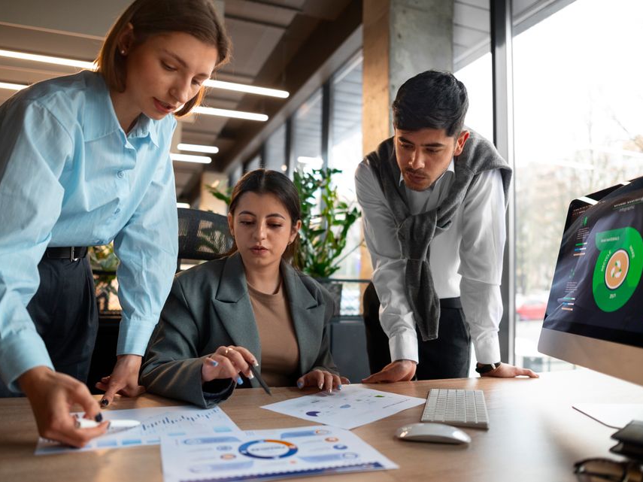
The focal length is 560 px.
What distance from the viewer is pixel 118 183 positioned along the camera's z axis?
1.03m

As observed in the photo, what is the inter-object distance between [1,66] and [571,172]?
454 cm

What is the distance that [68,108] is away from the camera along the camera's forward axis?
0.90 m

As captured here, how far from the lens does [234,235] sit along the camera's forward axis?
1562 mm

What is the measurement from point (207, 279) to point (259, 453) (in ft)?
2.33

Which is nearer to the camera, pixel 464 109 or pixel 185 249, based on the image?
pixel 464 109

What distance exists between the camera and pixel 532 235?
10.0 ft

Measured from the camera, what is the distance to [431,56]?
12.5 ft

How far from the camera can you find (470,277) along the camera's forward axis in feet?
5.07

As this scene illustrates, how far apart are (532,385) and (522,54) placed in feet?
8.13

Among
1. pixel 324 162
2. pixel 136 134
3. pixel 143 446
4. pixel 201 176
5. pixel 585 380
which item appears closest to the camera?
pixel 143 446

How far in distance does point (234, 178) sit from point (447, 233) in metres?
9.43

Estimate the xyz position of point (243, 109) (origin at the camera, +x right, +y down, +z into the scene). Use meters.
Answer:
(-1.13, -1.90, 7.99)

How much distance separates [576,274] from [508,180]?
1.82 feet

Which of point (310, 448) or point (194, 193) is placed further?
point (194, 193)

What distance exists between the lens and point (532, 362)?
3.11 metres

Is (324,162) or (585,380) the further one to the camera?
(324,162)

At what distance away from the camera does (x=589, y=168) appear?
8.71 ft

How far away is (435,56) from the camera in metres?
3.83

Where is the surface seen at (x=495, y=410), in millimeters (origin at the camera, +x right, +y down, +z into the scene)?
(321, 315, 1035)

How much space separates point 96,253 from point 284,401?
2.24 meters

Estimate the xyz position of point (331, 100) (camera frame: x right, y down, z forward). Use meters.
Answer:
(0.10, -1.45, 5.73)

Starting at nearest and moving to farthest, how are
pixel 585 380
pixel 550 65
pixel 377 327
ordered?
pixel 585 380 → pixel 377 327 → pixel 550 65
